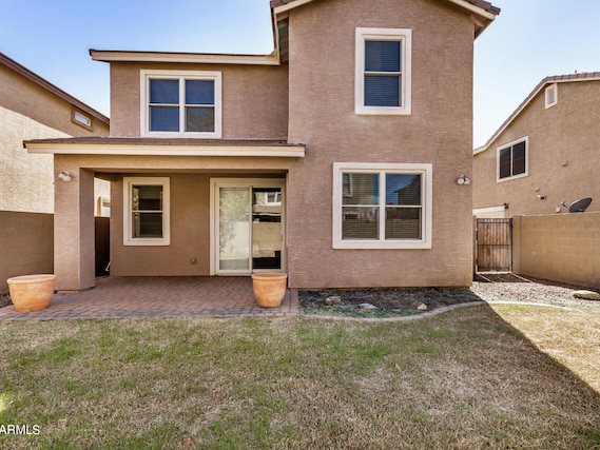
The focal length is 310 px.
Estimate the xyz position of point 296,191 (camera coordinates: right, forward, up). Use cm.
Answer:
(-7, 760, 84)

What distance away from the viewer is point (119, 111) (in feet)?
29.8

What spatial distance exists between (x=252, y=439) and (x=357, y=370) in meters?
1.62

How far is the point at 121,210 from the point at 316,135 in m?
6.57

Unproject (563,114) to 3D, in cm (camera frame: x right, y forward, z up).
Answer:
(1104, 1270, 463)

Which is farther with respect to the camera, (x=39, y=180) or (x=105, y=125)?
(x=105, y=125)

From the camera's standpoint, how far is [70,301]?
6701 millimetres

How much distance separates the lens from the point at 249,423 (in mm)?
2821

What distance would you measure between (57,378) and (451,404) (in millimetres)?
4380

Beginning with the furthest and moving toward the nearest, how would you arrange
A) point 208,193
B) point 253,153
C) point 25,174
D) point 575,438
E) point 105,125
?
1. point 105,125
2. point 25,174
3. point 208,193
4. point 253,153
5. point 575,438

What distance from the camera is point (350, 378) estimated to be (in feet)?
11.8

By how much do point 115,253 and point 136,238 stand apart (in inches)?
30.5

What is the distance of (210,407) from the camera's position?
10.0 feet

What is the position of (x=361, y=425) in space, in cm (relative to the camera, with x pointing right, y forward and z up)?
(56, 279, -182)

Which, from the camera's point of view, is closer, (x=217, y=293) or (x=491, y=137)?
(x=217, y=293)

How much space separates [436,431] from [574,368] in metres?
2.47

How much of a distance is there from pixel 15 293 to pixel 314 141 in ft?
22.7

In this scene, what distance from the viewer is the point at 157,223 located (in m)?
9.82

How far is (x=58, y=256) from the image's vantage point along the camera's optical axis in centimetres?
741

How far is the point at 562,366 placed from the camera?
386 cm

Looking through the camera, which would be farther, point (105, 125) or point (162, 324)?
point (105, 125)

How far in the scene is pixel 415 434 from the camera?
2.66 meters

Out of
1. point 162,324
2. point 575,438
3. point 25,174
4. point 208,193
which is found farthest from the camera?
point 25,174
